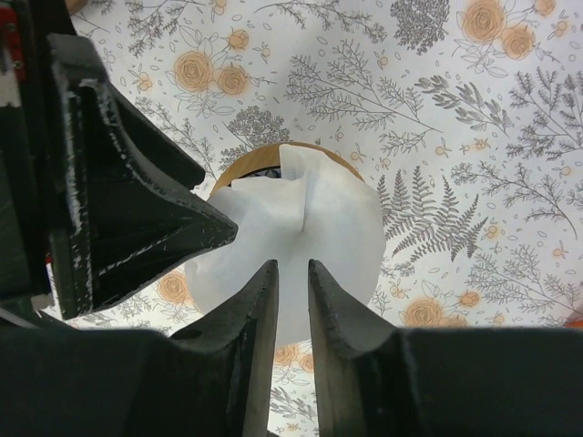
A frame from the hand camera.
Of point (207, 217) and point (116, 16), the one nearer the lens is point (207, 217).
Of point (529, 217) and point (57, 94), the one nearer the lens is point (57, 94).
Of point (244, 194) and point (48, 297), the one nearer the lens is point (48, 297).
